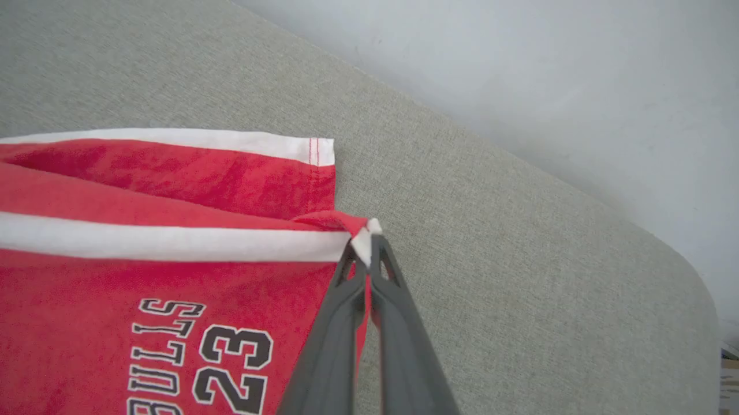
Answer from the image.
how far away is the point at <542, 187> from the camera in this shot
21.8 cm.
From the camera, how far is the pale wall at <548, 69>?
27.8 cm.
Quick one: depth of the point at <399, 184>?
19.2 cm.
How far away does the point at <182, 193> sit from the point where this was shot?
17.3 cm.
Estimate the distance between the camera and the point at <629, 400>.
16.0 cm.
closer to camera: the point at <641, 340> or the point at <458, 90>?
The point at <641, 340>.
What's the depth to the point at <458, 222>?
18.8 cm.
